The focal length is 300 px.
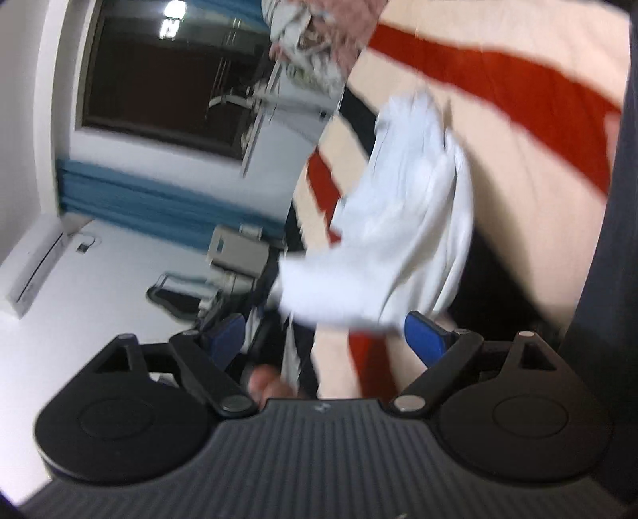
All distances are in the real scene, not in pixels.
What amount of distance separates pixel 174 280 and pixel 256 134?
3.706 ft

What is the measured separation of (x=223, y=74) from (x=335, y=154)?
1.45 metres

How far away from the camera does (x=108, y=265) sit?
167.3 cm

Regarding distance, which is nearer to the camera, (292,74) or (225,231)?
(292,74)

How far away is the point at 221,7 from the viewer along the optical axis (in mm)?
1164

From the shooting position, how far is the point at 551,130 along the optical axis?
0.642ft

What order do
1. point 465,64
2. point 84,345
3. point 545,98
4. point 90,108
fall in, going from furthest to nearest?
point 90,108
point 84,345
point 465,64
point 545,98

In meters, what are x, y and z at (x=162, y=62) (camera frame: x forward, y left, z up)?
(1.460, 1.073, 1.229)

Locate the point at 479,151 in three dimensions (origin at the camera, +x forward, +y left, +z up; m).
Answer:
(0.285, -0.174, 0.107)

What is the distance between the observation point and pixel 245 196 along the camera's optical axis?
207.9 cm

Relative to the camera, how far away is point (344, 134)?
2.217 feet

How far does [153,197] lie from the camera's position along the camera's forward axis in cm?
185.6

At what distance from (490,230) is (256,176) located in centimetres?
190.5

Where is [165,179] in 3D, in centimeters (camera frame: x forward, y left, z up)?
(190.7, 116.5, 50.2)

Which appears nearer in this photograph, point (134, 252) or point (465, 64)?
point (465, 64)

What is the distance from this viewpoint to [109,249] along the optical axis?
5.812 ft

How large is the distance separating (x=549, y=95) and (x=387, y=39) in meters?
0.48

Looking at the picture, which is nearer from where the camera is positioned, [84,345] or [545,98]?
[545,98]

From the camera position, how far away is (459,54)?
1.093 ft

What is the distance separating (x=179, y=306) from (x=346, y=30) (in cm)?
177.6

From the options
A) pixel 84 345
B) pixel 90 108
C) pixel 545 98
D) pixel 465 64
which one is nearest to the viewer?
pixel 545 98

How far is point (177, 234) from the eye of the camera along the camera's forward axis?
2.05 m

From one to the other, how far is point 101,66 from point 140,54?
13.43 inches
